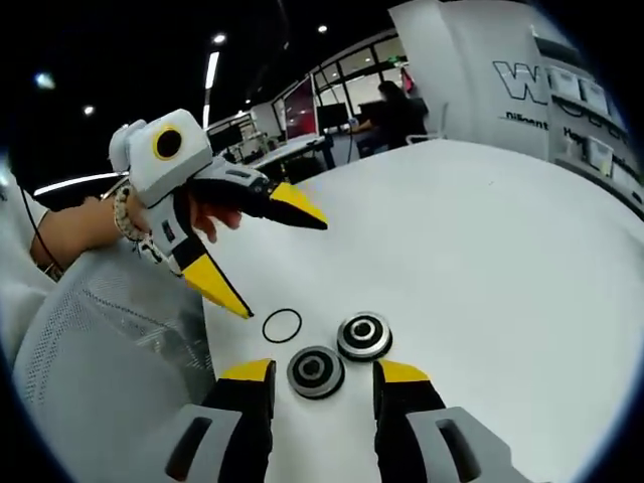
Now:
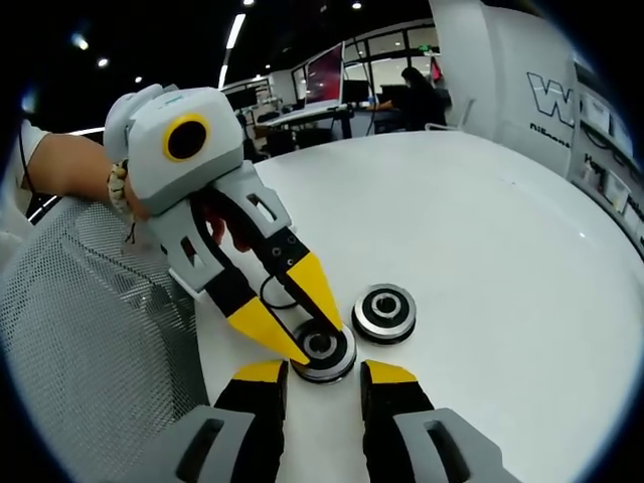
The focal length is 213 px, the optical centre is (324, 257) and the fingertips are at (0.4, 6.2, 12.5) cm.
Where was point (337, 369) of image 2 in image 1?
[329, 386]
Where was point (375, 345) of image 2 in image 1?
[358, 364]
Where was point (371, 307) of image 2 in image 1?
[350, 334]
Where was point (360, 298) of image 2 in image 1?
[342, 327]
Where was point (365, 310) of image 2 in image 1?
[346, 337]
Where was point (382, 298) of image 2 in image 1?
[359, 324]
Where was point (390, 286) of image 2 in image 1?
[366, 312]
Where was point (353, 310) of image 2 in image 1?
[337, 338]
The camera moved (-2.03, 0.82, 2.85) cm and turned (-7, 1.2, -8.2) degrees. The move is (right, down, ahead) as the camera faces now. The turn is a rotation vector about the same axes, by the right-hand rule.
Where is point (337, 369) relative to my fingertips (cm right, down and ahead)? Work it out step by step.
Match in image 1: (329, 386)
Lens distortion: too large to triangulate
Depth by eye: about 10.7 cm
Right of the camera: about 0.7 cm
Down from the camera: about 6.2 cm
From the fingertips = (right, down, depth) - fingertips = (0.7, 6.2, 10.7) - (0.4, 6.2, 12.5) = (0.3, 0.0, -1.8) cm
Between the fingers? yes
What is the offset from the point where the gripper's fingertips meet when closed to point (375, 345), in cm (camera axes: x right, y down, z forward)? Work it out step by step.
Match in image 1: (358, 364)
Lens distortion: small
Corrected for the turn = (358, 364) rotated by (7, -1.2, 8.2) degrees = (339, 336)
Disparity in x = 339 - 375 = -36 px
Pixels from centre = 339 - 324 = 15 px
Depth = (focal length * move right - pixels from centre * move ahead) / disparity = (213 * (-2.03) - 15 * 2.85) / (-36) = (-432.39 - 42.75) / (-36) = -475.14 / (-36) = 13.2 cm
Right of the camera: about 3.5 cm
Down from the camera: about 5.9 cm
From the fingertips = (right, down, depth) - fingertips = (3.5, 5.9, 13.2) - (0.4, 6.2, 12.5) = (3.1, -0.3, 0.7) cm
Between the fingers? maybe
